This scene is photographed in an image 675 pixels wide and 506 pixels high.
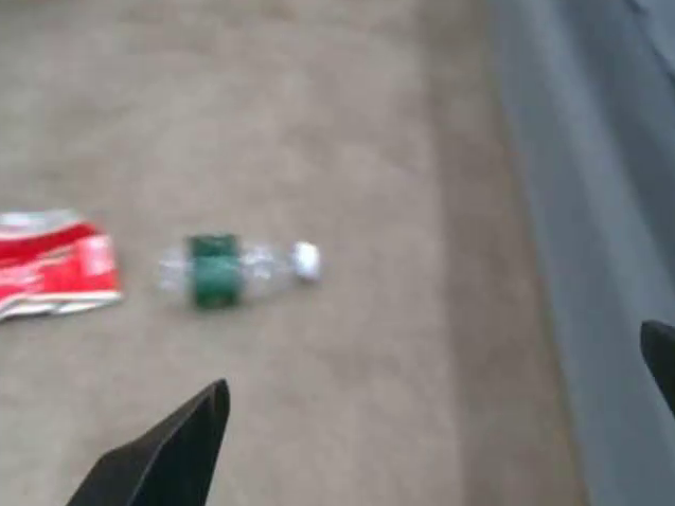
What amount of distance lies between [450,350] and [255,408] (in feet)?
0.742

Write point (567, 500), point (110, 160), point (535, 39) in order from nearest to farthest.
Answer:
point (567, 500) → point (535, 39) → point (110, 160)

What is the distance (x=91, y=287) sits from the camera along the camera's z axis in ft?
2.070

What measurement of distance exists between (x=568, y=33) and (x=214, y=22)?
0.706m

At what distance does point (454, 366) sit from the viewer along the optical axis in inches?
23.14

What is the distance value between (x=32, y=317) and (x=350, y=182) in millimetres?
412

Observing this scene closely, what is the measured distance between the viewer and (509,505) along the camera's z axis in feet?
1.619

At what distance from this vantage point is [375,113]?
87.8 centimetres

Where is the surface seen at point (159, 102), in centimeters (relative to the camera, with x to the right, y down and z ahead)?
(-27.9, -18.0, 87.4)

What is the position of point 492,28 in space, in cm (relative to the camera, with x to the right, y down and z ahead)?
(26.9, -29.3, 88.4)

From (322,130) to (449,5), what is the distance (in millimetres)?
465

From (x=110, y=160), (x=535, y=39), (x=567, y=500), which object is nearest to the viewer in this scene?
(x=567, y=500)

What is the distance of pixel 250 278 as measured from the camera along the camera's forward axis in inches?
24.82

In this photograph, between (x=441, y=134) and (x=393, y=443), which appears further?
(x=441, y=134)

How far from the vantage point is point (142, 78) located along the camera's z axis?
2.989 ft

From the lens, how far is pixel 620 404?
1.284ft

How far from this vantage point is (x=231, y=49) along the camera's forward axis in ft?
3.215

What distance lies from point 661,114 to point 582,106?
14.0 cm

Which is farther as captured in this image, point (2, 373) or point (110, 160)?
point (110, 160)

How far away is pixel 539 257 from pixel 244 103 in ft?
1.689

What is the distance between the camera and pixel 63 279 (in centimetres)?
62.8

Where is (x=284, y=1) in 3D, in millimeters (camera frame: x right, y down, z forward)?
(-103, -385, 1095)

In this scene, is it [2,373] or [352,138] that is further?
[352,138]
